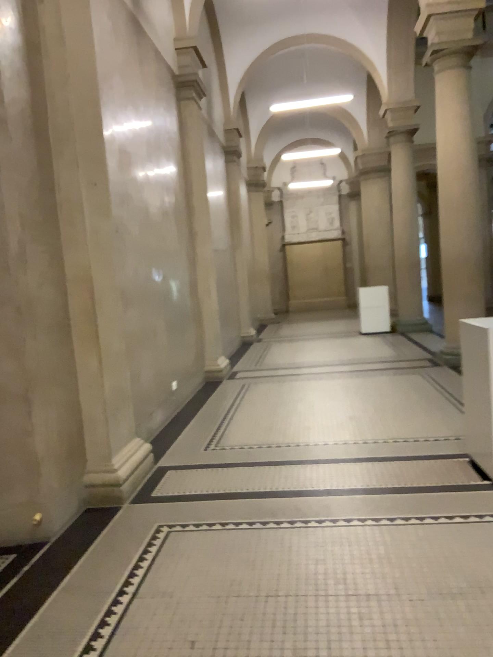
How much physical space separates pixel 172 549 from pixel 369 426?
93.9 inches

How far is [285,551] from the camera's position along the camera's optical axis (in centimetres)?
283

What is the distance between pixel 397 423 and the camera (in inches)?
189

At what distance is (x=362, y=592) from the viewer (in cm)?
242

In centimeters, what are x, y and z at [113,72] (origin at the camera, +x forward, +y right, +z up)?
(452, -110, 208)

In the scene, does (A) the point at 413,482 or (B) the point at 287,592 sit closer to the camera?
(B) the point at 287,592

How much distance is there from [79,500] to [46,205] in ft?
6.26

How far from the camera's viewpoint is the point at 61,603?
254 cm

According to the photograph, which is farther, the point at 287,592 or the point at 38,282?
the point at 38,282

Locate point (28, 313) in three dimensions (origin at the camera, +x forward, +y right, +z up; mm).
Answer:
(3172, -1258, 77)

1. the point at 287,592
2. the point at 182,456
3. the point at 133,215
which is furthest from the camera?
the point at 133,215

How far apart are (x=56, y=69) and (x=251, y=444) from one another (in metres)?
3.14

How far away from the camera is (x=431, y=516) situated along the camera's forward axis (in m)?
3.10

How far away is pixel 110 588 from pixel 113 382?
5.07 feet

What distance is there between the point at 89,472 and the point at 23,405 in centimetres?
78

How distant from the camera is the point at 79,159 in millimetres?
3750

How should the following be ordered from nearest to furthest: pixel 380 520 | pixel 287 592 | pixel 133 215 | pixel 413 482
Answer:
pixel 287 592
pixel 380 520
pixel 413 482
pixel 133 215

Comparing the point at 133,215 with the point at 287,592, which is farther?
the point at 133,215

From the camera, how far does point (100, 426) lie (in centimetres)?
374

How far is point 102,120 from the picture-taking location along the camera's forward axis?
407 cm

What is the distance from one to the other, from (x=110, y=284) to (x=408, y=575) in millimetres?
2631

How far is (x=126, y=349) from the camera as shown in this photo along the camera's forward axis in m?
4.28

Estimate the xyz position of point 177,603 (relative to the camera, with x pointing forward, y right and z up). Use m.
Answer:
(2.47, -0.31, -1.23)
